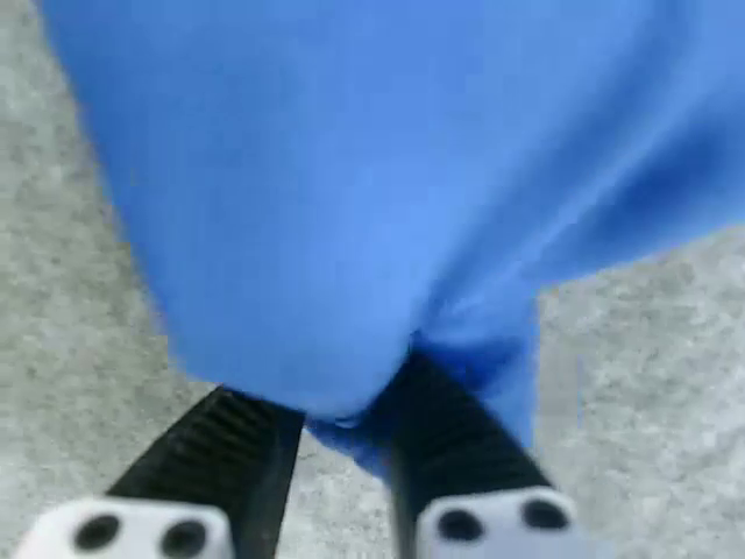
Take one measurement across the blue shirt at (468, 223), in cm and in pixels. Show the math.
True size ~ 11.8 cm
Edge pixels: (123, 223), (728, 223)
Size in pixels = 728 - 123 = 605 px
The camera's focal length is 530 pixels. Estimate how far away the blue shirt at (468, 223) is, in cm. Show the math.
Distance from the camera = focal length * true size / size in pixels = 530 * 11.8 / 605 = 10.3 cm
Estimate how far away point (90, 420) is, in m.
0.15
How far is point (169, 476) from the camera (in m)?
0.08
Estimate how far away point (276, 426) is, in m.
0.10
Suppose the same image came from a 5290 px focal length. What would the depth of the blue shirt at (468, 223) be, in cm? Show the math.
Distance from the camera = focal length * true size / size in pixels = 5290 * 11.8 / 605 = 103.2 cm
